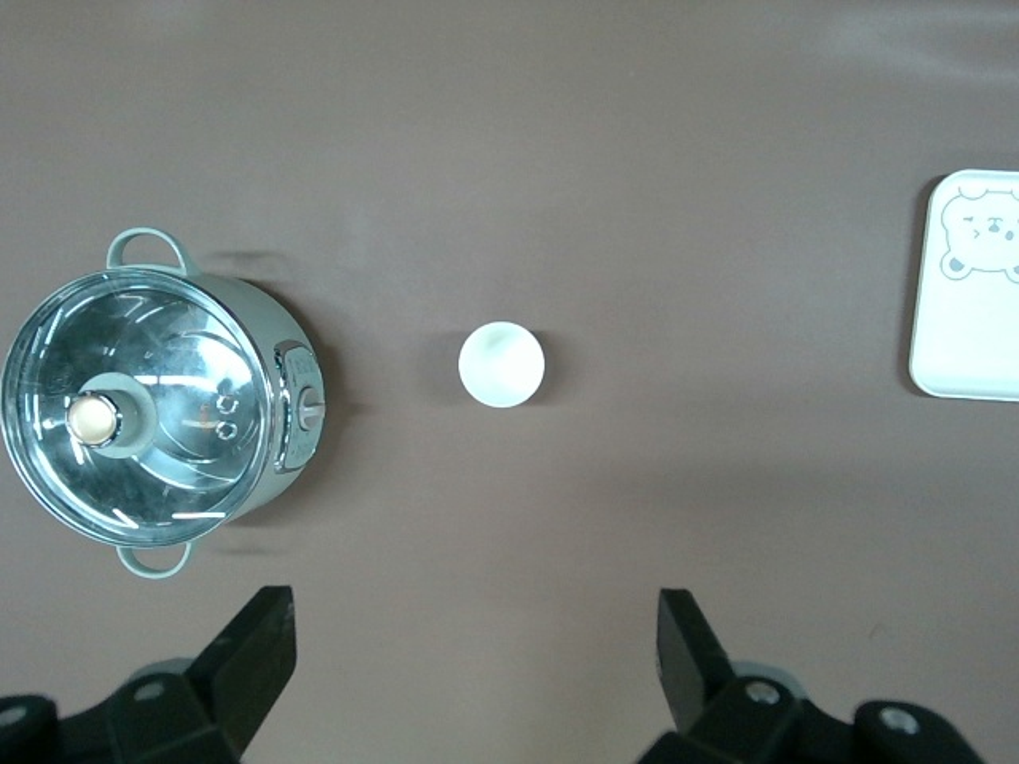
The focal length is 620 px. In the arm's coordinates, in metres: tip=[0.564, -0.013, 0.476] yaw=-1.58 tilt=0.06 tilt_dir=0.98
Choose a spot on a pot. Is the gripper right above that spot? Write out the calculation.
Pot: at (121, 444)
Going straight down, the gripper lands at: (528, 422)
Offset right in the picture ≈ -0.314 m
Offset up in the picture ≈ 0.008 m (as if seen from straight overhead; perspective puts the point's pixel below the landing spot)
Picture right, in the arm's axes = (cos(yaw), sin(yaw)) = (cos(-1.58), sin(-1.58)) = (-0.009, -1.000)
Picture up, in the arm's axes = (-sin(yaw), cos(yaw)) = (1.000, -0.009)
Move = offset right × picture right + offset up × picture up = -0.314 × (-0.009, -1.000) + 0.008 × (1.000, -0.009) = (0.011, 0.314) m
New position = tip + move = (0.564, -0.013) + (0.011, 0.314) = (0.575, 0.301) m
Distance to move = √(0.011² + 0.314²) = 0.314 m
Lined up (within 0.02 m)? 0.314 ≥ 0.02, so no
